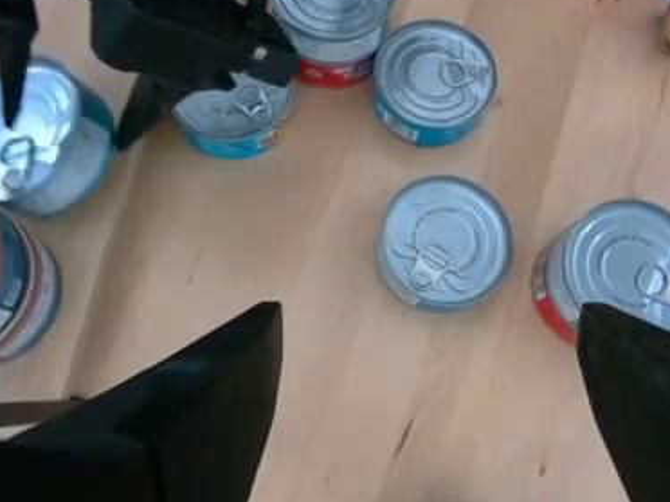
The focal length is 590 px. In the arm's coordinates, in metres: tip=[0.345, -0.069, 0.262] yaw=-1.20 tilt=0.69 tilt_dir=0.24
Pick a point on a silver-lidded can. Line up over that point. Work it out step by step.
Silver-lidded can: pixel (31, 168)
Where the gripper would land: (337, 404)
Offset right in the image ≈ -0.168 m
Offset up in the image ≈ 0.115 m
Image right, in the arm's axes = (cos(yaw), sin(yaw)) = (cos(-1.20), sin(-1.20)) = (0.362, -0.932)
Image up, in the arm's axes = (-sin(yaw), cos(yaw)) = (0.932, 0.362)
Move = offset right · image right + offset up · image up = -0.168 · (0.362, -0.932) + 0.115 · (0.932, 0.362) = (0.046, 0.198) m
Goal = tip + move = (0.345, -0.069) + (0.046, 0.198) = (0.391, 0.129) m
Length of the move = √(0.046² + 0.198²) = 0.203 m
Lined up to begin with (within 0.02 m)? 0.203 ≥ 0.02, so no
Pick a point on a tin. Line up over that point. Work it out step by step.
Tin: pixel (436, 71)
Where the gripper would land: (337, 404)
Offset right in the image ≈ 0.064 m
Offset up in the image ≈ 0.220 m
Image right, in the arm's axes = (cos(yaw), sin(yaw)) = (cos(-1.20), sin(-1.20)) = (0.362, -0.932)
Image up, in the arm's axes = (-sin(yaw), cos(yaw)) = (0.932, 0.362)
Move = offset right · image right + offset up · image up = 0.064 · (0.362, -0.932) + 0.220 · (0.932, 0.362) = (0.228, 0.020) m
Goal = tip + move = (0.345, -0.069) + (0.228, 0.020) = (0.573, -0.049) m
Length of the move = √(0.228² + 0.020²) = 0.229 m
Lined up to begin with (within 0.02 m)? 0.229 ≥ 0.02, so no
